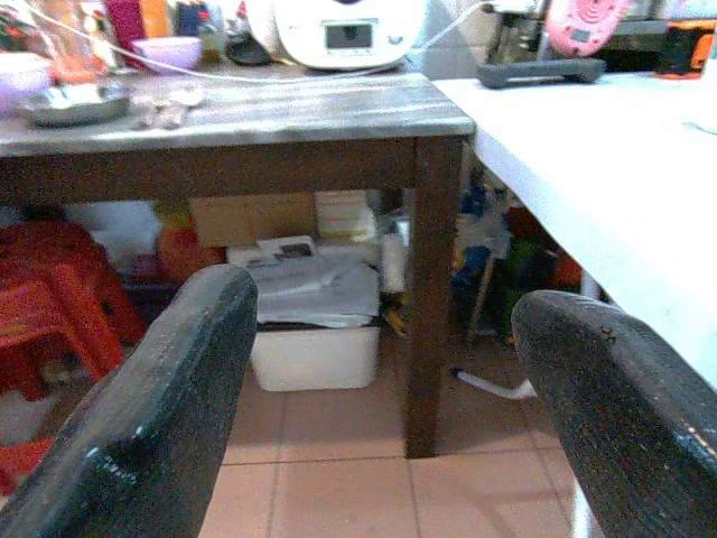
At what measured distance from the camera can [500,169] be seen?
509mm

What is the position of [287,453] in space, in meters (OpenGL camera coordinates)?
(-0.162, -0.403, -0.997)

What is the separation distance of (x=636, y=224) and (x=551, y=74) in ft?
1.880

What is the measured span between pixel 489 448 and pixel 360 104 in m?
0.762

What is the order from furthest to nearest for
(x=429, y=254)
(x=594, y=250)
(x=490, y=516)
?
(x=490, y=516) > (x=429, y=254) > (x=594, y=250)

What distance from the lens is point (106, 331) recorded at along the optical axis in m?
0.902

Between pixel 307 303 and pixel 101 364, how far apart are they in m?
0.436

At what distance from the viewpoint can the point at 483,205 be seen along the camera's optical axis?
40.44 inches

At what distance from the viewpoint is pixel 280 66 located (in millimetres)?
1021

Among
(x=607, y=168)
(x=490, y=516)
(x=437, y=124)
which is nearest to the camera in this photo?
(x=607, y=168)

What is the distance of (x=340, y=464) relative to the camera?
97.0 cm

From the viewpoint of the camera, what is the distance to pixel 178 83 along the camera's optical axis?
2.918ft

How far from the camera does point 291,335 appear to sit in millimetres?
1033

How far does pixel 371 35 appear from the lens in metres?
0.879

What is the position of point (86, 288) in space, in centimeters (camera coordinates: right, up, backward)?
(-52.4, -3.6, -86.4)

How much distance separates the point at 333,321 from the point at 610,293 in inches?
29.16

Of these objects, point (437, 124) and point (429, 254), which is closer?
point (437, 124)

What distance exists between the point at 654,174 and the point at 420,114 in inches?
11.79

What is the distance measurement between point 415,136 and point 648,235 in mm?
347

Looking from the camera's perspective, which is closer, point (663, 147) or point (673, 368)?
point (673, 368)

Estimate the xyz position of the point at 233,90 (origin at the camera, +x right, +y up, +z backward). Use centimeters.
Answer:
(-22.5, 31.7, -79.8)

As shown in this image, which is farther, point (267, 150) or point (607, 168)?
point (267, 150)

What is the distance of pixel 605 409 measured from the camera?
0.240 ft
